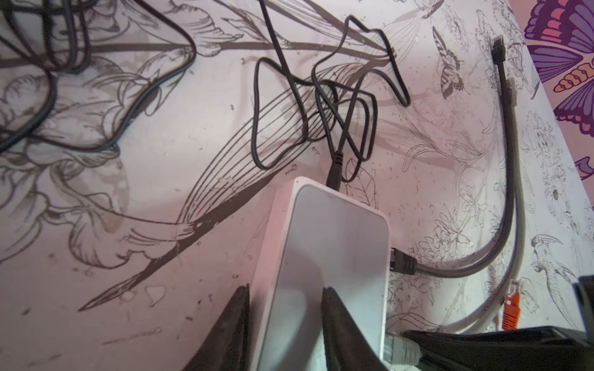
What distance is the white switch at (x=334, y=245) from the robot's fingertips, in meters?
roughly 0.034 m

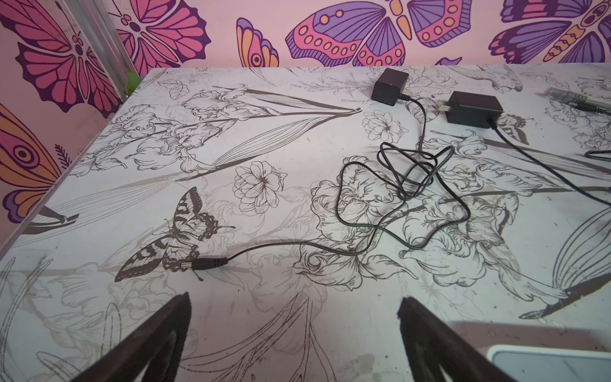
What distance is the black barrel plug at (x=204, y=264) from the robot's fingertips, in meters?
roughly 0.096 m

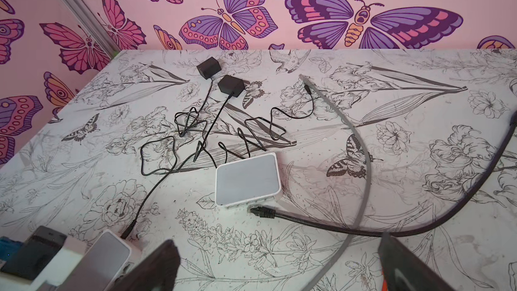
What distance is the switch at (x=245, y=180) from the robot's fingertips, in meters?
roughly 0.241 m

